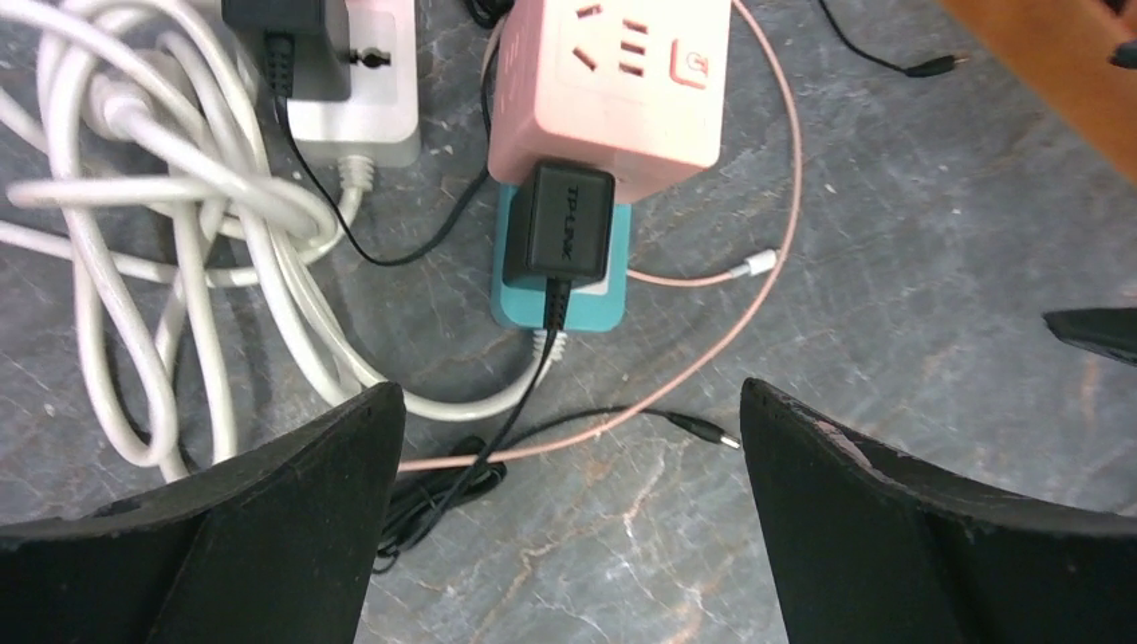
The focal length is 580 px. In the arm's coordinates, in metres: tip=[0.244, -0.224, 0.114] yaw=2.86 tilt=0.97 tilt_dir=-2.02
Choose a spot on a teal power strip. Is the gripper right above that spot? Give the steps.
Teal power strip: pixel (598, 302)
Spot straight below the gripper: (515, 383)
Offset right in the image ≈ 0.028 m
Offset up in the image ≈ 0.032 m
Image right, in the arm's axes = (cos(yaw), sin(yaw)) = (cos(2.86), sin(2.86)) = (-0.961, 0.278)
Image up, in the arm's axes = (-sin(yaw), cos(yaw)) = (-0.278, -0.961)
Move = offset right × image right + offset up × image up = 0.028 × (-0.961, 0.278) + 0.032 × (-0.278, -0.961) = (-0.036, -0.023) m
Goal = tip + move = (0.244, -0.224) + (-0.036, -0.023) = (0.208, -0.247) m
Length of the move = √((-0.036)² + (-0.023)²) = 0.043 m
Lined up (within 0.02 m)? 0.043 ≥ 0.02, so no
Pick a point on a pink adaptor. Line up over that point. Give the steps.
Pink adaptor: pixel (609, 66)
Spot straight below the gripper: (515, 383)
Offset right in the image ≈ 0.012 m
Offset up in the image ≈ 0.091 m
Image right, in the arm's axes = (cos(yaw), sin(yaw)) = (cos(2.86), sin(2.86)) = (-0.961, 0.278)
Image up, in the arm's axes = (-sin(yaw), cos(yaw)) = (-0.278, -0.961)
Move = offset right × image right + offset up × image up = 0.012 × (-0.961, 0.278) + 0.091 × (-0.278, -0.961) = (-0.037, -0.084) m
Goal = tip + move = (0.244, -0.224) + (-0.037, -0.084) = (0.207, -0.308) m
Length of the move = √((-0.037)² + (-0.084)²) = 0.092 m
Lined up before moving (within 0.02 m)? 0.092 ≥ 0.02, so no
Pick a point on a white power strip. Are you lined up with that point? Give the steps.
White power strip: pixel (365, 126)
Spot straight below the gripper: (515, 383)
Offset right in the image ≈ -0.059 m
Offset up in the image ≈ 0.093 m
Image right, in the arm's axes = (cos(yaw), sin(yaw)) = (cos(2.86), sin(2.86)) = (-0.961, 0.278)
Image up, in the arm's axes = (-sin(yaw), cos(yaw)) = (-0.278, -0.961)
Move = offset right × image right + offset up × image up = -0.059 × (-0.961, 0.278) + 0.093 × (-0.278, -0.961) = (0.031, -0.106) m
Goal = tip + move = (0.244, -0.224) + (0.031, -0.106) = (0.275, -0.330) m
Length of the move = √(0.031² + (-0.106)²) = 0.110 m
Lined up (within 0.02 m)? 0.110 ≥ 0.02, so no
